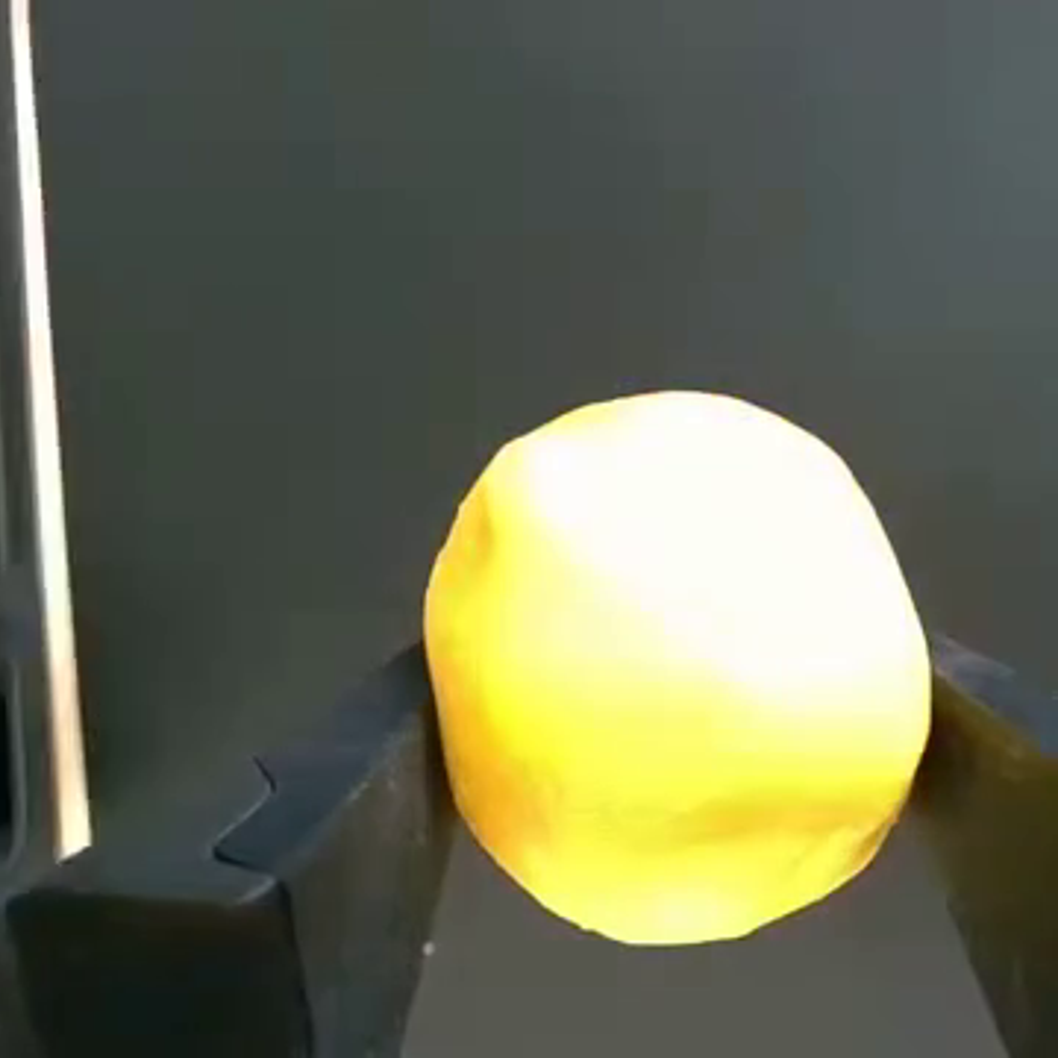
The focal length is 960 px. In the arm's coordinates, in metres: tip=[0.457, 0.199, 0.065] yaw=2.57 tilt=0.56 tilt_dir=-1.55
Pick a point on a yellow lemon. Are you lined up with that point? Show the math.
Yellow lemon: pixel (677, 662)
Spot straight below the gripper: (707, 692)
Error right in the image ≈ 0.005 m (measured parallel to the ground, though from here the point appears left of the landing spot)
Error up in the image ≈ 0.005 m
Image right, in the arm's axes = (cos(yaw), sin(yaw)) = (cos(2.57), sin(2.57)) = (-0.841, 0.541)
Image up, in the arm's axes = (-sin(yaw), cos(yaw)) = (-0.541, -0.841)
Move = error right × image right + error up × image up = 0.005 × (-0.841, 0.541) + 0.005 × (-0.541, -0.841) = (-0.007, -0.001) m
New position = tip + move = (0.457, 0.199) + (-0.007, -0.001) = (0.450, 0.198) m
Distance to move = √((-0.007)² + (-0.001)²) = 0.007 m
Lined up (within 0.02 m)? 0.007 < 0.02, so yes
